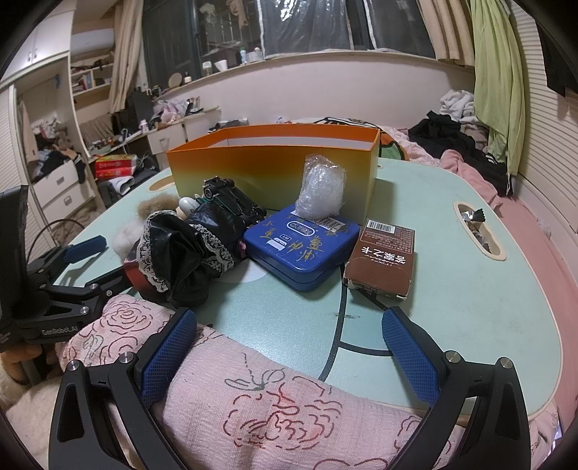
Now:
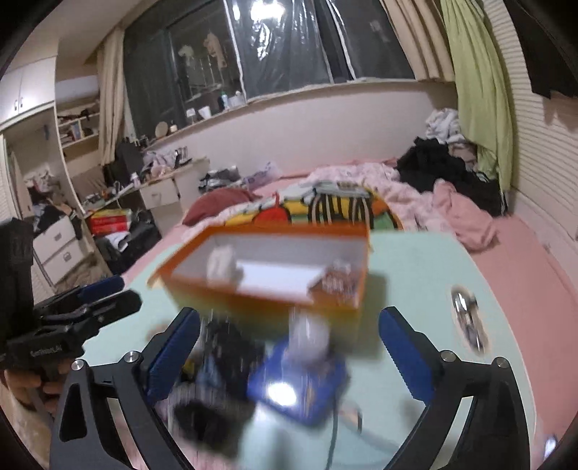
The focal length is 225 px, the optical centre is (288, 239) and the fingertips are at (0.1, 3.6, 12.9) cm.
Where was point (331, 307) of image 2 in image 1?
[345, 160]
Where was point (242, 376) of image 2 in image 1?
[239, 223]
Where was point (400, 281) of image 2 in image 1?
[408, 190]
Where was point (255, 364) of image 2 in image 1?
[255, 220]
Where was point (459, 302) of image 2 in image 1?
[465, 214]
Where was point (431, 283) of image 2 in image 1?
[437, 198]
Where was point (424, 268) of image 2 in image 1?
[430, 185]
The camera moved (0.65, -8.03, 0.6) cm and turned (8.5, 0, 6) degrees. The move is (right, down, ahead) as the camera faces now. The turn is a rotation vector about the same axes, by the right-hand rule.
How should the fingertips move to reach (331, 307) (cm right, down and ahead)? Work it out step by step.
Same point in image 1: (345, 160)
Lens distortion: small
Without the rotation = (345, 160) rotated by (-8.5, 0, -6) degrees = (336, 191)
Shift in y = 191 - 307 = -116 px
Pixels from centre = 191 - 239 = -48 px
Depth = (focal length * move down - pixels from centre * move ahead) / shift = (225 * (-8.03) - (-48) * 0.6) / (-116) = (-1806.75 - (-28.8)) / (-116) = -1777.95 / (-116) = 15.3 cm
Right of the camera ≈ 3.1 cm
Down from the camera ≈ 4.8 cm
Offset = (right, down, depth) - fingertips = (3.1, 4.8, 15.3) - (0.1, 3.6, 12.9) = (3.0, 1.2, 2.4) cm
Between the fingers? no
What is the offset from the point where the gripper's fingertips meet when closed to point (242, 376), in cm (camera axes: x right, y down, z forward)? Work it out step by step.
Same point in image 1: (239, 223)
Lens distortion: too large to triangulate
Depth by eye ≈ 15.2 cm
Right of the camera ≈ -3.6 cm
Down from the camera ≈ 10.8 cm
Offset = (right, down, depth) - fingertips = (-3.6, 10.8, 15.2) - (0.1, 3.6, 12.9) = (-3.7, 7.2, 2.3) cm
Between the fingers? no
